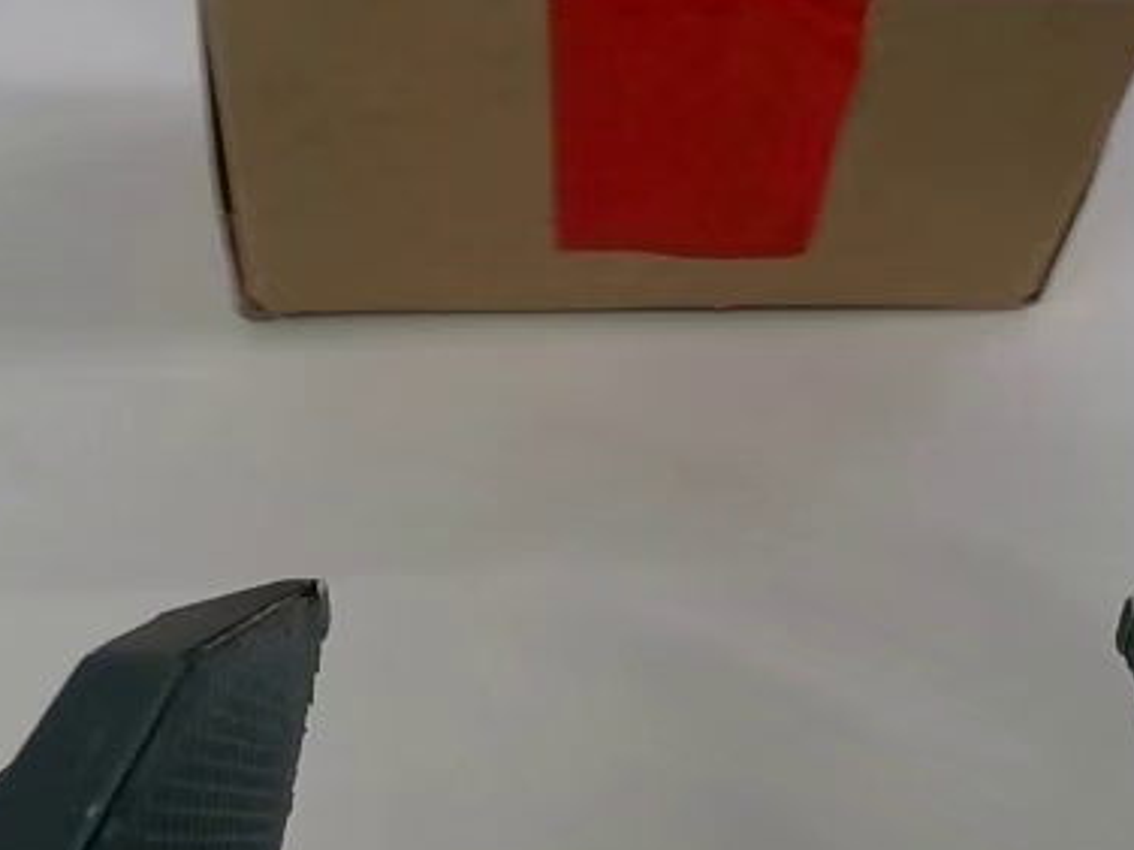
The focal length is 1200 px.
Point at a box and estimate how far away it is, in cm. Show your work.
Position in the image: (674, 82)
Opposite edges: (206, 72), (1132, 72)
Size in the image = 1132 - 206 = 926 px
Actual size ~ 15.3 cm
Depth = focal length * actual size / size in the image = 1200 * 15.3 / 926 = 19.8 cm
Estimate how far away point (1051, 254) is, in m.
0.23
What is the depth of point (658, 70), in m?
0.19
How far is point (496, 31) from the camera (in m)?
0.18
